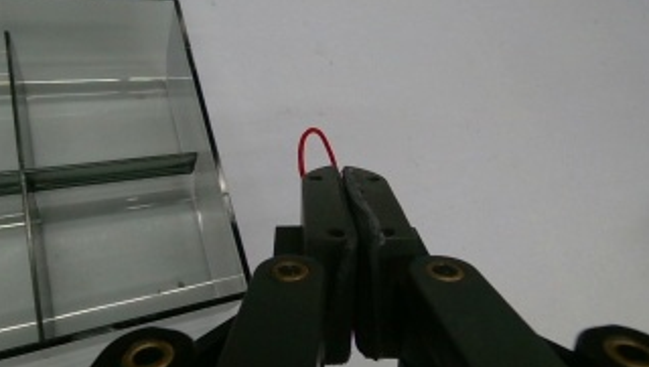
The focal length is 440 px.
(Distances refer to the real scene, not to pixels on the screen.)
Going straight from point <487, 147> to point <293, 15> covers 14.2 cm.
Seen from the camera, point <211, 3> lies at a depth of 24.1 cm.
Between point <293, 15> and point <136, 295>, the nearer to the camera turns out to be point <136, 295>.
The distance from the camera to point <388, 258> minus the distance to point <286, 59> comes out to -16.1 cm.
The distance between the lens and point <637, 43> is 41.5 cm.
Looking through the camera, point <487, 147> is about 27.6 cm away.
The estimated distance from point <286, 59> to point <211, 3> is 5.1 cm.
